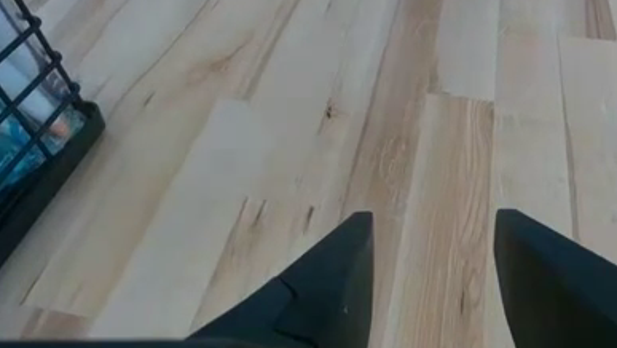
How far are the spot at pixel 249,193 and the spot at pixel 585,120 from each other?
(a) 97.2 centimetres (b) 20.9 centimetres (c) 45.1 centimetres
b
what is distance of the spot at pixel 249,193 to the camera
(a) 29.6 centimetres (b) 19.5 centimetres
a
Work out how far the spot at pixel 101,5 is from the camera's viewpoint.
(a) 30.3 centimetres (b) 42.6 centimetres
b
Please tell me whether the spot at pixel 585,120 or the spot at pixel 444,3 is farther from the camera.
(a) the spot at pixel 444,3 (b) the spot at pixel 585,120
a
What is the depth value of the spot at pixel 353,74?
(a) 10.8 centimetres (b) 23.6 centimetres (c) 16.0 centimetres (d) 34.8 centimetres
d
Find the distance between the spot at pixel 61,326 and the camera.
(a) 50.2 centimetres (b) 13.7 centimetres (c) 7.2 centimetres (d) 26.2 centimetres
d
